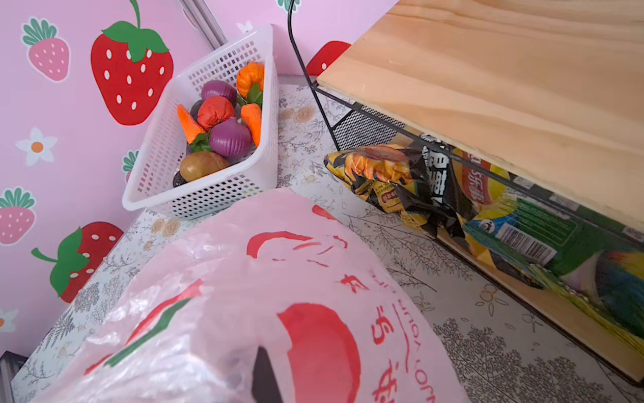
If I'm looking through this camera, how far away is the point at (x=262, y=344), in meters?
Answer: 0.096 m
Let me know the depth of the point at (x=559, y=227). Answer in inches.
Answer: 11.7 in
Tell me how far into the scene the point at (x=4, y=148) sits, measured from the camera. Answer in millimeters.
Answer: 471 mm
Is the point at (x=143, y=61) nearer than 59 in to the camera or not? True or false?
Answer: True
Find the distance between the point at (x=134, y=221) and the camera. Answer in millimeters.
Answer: 690 mm
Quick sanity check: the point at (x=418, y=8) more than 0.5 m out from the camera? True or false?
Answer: False
